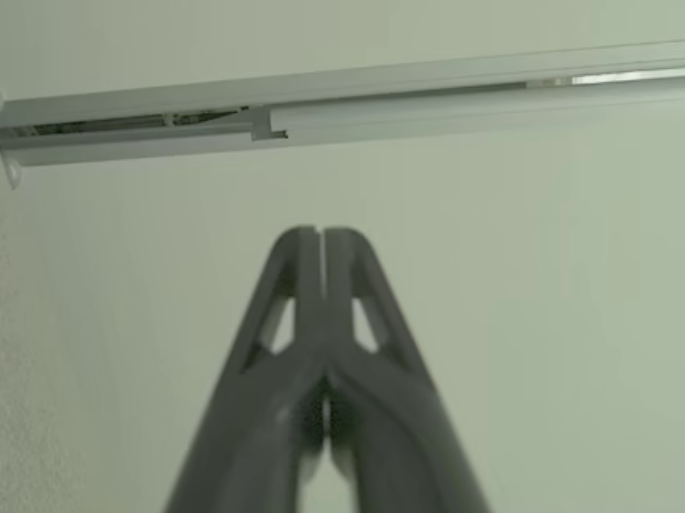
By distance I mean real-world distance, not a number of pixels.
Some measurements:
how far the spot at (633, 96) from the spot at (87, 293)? ~23.7 in
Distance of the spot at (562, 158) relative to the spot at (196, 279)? ~16.0 in
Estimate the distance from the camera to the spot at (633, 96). ~29.7 in
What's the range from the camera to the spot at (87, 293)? ~33.2 in
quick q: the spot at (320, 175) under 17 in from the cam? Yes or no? no
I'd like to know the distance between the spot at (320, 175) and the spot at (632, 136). ~12.6 in
